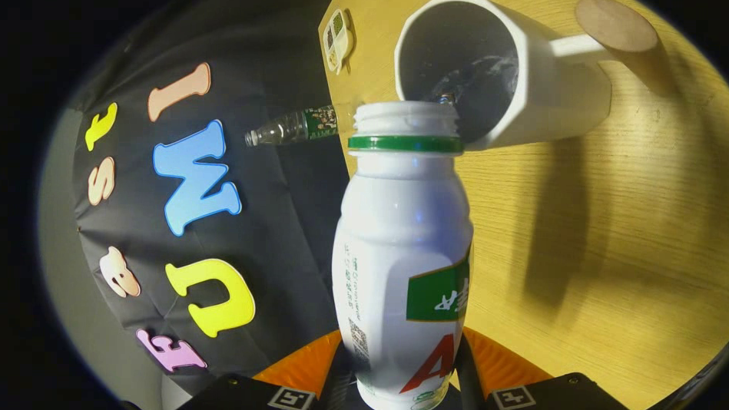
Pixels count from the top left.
what's the real distance the spot at <482, 352> to the white bottle at pixel <401, 253>
Answer:
The distance is about 8.0cm.
What distance is the white bottle at pixel <401, 253> from the camera at?
Answer:
Somewhere near 7.3cm.
Say the depth of the spot at <482, 352>.
Answer:
The spot at <482, 352> sits about 9.1cm away.
How far is the spot at <532, 156> from where the picture was taken?
Answer:
The spot at <532, 156> sits about 17.2cm away.
